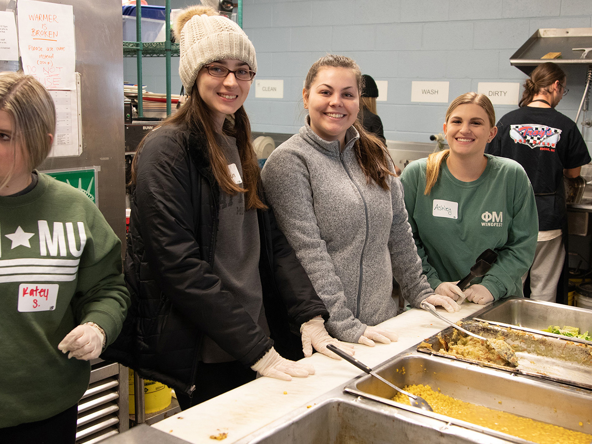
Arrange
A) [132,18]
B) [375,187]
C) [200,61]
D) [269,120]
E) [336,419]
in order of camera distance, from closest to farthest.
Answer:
1. [336,419]
2. [200,61]
3. [375,187]
4. [132,18]
5. [269,120]

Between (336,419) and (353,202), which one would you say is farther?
(353,202)

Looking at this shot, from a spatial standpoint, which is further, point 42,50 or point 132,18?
point 132,18

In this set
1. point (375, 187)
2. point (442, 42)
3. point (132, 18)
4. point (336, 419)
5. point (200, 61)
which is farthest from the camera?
point (442, 42)

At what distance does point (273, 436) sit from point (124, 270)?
751mm

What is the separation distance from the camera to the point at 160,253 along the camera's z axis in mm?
1718

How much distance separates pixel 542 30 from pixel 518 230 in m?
3.44

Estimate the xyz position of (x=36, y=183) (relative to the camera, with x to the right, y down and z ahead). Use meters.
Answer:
(-0.61, -0.09, 1.62)

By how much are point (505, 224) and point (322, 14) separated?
14.9 ft

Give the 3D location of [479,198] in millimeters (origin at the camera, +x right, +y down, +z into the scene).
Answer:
(659, -81, 2576)

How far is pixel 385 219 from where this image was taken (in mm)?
2251

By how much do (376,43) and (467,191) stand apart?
4.07 meters

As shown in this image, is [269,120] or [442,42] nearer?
[442,42]

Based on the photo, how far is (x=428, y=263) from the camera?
105 inches

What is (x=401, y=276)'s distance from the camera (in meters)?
2.47

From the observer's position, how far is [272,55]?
701cm

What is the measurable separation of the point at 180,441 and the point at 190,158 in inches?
31.6

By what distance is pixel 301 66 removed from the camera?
6854 mm

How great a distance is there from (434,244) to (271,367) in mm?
1148

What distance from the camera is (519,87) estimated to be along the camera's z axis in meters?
5.74

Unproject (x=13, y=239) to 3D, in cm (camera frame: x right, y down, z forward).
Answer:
(-64, 4, 155)

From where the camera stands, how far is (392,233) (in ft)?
7.97

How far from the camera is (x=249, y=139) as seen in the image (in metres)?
2.07
